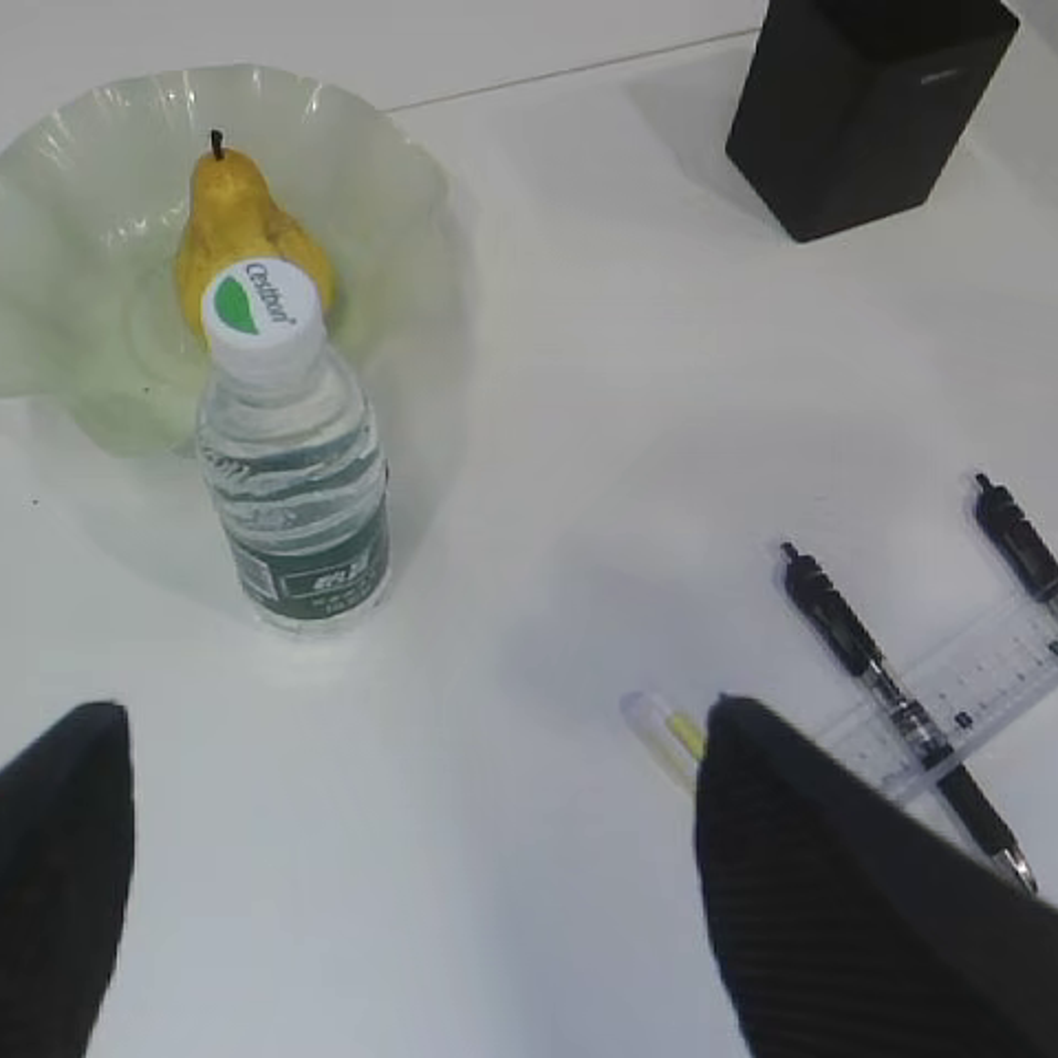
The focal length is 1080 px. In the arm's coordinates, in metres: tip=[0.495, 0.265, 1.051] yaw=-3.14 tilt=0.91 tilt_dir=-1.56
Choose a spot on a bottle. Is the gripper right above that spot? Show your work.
Bottle: at (287, 430)
Going straight down, the gripper lands at: (401, 1024)
Error right in the image ≈ -0.035 m
Error up in the image ≈ 0.142 m
Image right, in the arm's axes = (cos(yaw), sin(yaw)) = (cos(-3.14), sin(-3.14)) = (-1.000, -0.002)
Image up, in the arm's axes = (-sin(yaw), cos(yaw)) = (0.002, -1.000)
Move = error right × image right + error up × image up = -0.035 × (-1.000, -0.002) + 0.142 × (0.002, -1.000) = (0.035, -0.142) m
Target = tip + move = (0.495, 0.265) + (0.035, -0.142) = (0.530, 0.123) m
Distance to move = √(0.035² + (-0.142)²) = 0.146 m
Lined up (within 0.02 m)? 0.146 ≥ 0.02, so no
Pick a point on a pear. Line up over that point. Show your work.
Pear: at (239, 221)
Going straight down, the gripper lands at: (401, 1024)
Error right in the image ≈ -0.069 m
Error up in the image ≈ 0.286 m
Image right, in the arm's axes = (cos(yaw), sin(yaw)) = (cos(-3.14), sin(-3.14)) = (-1.000, -0.002)
Image up, in the arm's axes = (-sin(yaw), cos(yaw)) = (0.002, -1.000)
Move = error right × image right + error up × image up = -0.069 × (-1.000, -0.002) + 0.286 × (0.002, -1.000) = (0.070, -0.286) m
Target = tip + move = (0.495, 0.265) + (0.070, -0.286) = (0.565, -0.021) m
Distance to move = √(0.070² + (-0.286)²) = 0.294 m
Lined up before moving (within 0.02 m)? 0.294 ≥ 0.02, so no
